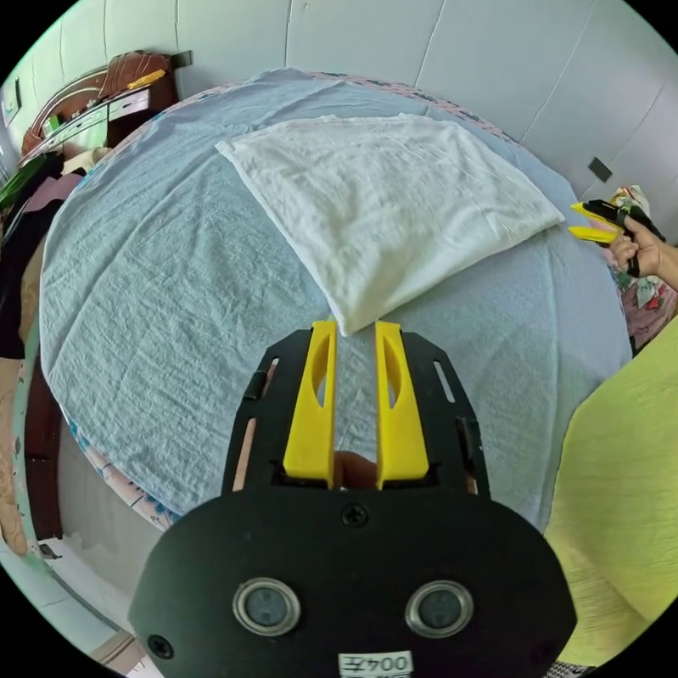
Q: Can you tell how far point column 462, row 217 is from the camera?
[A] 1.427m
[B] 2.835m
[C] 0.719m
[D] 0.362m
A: D
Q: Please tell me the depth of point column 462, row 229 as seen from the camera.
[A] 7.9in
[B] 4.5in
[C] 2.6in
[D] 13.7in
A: D
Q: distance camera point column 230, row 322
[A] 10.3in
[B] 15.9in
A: A
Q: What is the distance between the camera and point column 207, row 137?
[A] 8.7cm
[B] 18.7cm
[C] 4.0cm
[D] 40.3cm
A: D
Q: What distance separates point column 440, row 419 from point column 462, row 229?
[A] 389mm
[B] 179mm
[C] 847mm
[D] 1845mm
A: A
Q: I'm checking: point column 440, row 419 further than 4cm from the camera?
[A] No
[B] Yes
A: B
